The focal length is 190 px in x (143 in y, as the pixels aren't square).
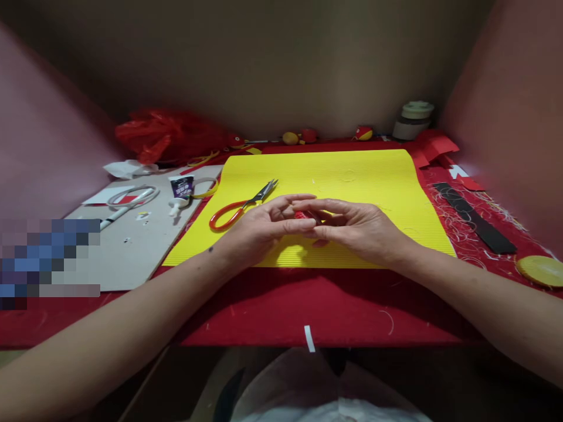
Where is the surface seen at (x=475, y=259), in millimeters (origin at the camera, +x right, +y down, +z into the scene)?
(239, 80, 185)

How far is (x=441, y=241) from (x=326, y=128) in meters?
0.469

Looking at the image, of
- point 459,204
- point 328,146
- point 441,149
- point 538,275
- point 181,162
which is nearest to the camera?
point 538,275

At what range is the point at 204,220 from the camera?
0.353m

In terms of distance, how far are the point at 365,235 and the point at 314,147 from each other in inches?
16.38

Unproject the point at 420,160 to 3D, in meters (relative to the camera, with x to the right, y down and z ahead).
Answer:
(0.288, -0.141, 0.336)

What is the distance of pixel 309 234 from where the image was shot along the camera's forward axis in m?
0.198

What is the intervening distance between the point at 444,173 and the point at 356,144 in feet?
0.786

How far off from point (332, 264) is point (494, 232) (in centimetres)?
23.2

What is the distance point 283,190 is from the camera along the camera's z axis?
0.367m

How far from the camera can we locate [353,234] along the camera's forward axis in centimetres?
16.4

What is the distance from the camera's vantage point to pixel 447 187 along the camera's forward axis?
0.905 feet

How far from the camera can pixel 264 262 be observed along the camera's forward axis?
0.249 metres

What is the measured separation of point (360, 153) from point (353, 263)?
0.298 m

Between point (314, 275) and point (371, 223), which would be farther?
point (314, 275)

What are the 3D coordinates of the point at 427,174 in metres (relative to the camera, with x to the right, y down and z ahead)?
(0.284, -0.095, 0.314)

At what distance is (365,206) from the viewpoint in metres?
0.167

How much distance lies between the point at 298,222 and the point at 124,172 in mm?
499

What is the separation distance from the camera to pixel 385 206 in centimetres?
27.7

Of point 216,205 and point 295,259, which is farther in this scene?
point 216,205

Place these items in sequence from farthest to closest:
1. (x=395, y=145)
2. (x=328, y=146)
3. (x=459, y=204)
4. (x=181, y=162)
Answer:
(x=181, y=162) → (x=328, y=146) → (x=395, y=145) → (x=459, y=204)

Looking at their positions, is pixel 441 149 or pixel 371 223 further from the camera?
pixel 441 149

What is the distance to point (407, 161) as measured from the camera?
12.59 inches
